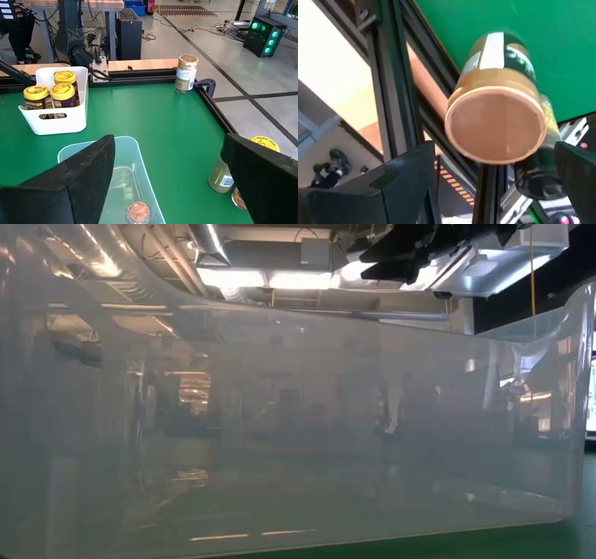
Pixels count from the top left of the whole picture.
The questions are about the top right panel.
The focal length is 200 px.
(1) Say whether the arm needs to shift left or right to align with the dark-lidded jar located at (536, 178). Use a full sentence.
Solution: Measured against the claw, the dark-lidded jar located at (536, 178) lies right.
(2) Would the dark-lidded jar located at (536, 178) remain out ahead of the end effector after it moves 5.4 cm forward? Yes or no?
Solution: No.
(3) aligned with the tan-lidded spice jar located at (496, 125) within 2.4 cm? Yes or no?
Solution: Yes.
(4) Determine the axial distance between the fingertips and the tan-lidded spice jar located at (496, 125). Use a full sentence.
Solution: Counting only the direction the gripper points, the tan-lidded spice jar located at (496, 125) is ahead of the jaw tips by 0.5 in.
